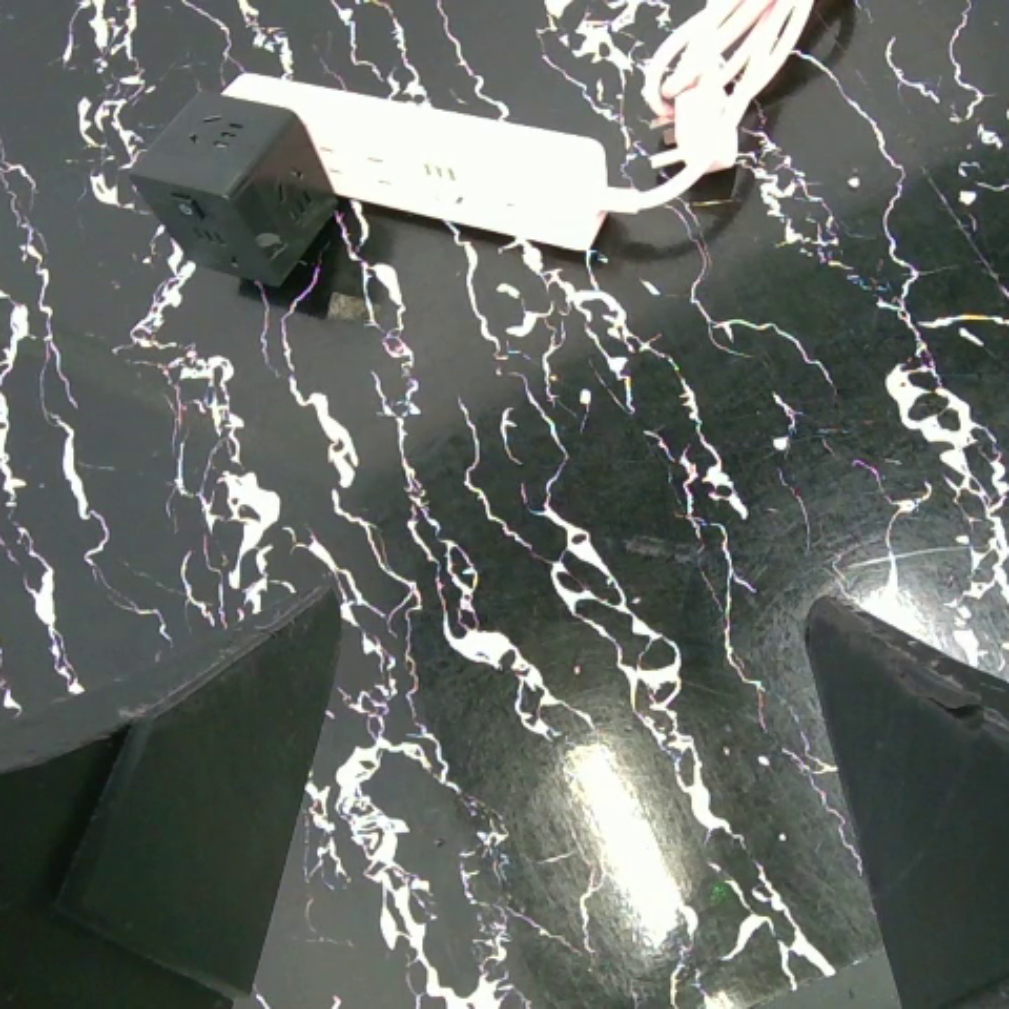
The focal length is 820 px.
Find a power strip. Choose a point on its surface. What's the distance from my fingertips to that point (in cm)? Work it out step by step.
Where the fingertips would meet: pixel (574, 618), depth ≈ 14.9 cm
Power strip: pixel (467, 169), depth ≈ 36.9 cm
Forward = object depth − fingertip depth = 36.9 − 14.9 = 22.0 cm
Right of the fingertips ≈ -5.1 cm
Down from the fingertips ≈ -17.4 cm
Total distance = √(forward² + right² + down²) = √(22.0² + (-5.1)² + (-17.4)²) = 28.5 cm
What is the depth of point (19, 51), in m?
0.499
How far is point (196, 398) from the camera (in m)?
0.424
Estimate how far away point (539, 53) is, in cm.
41.8
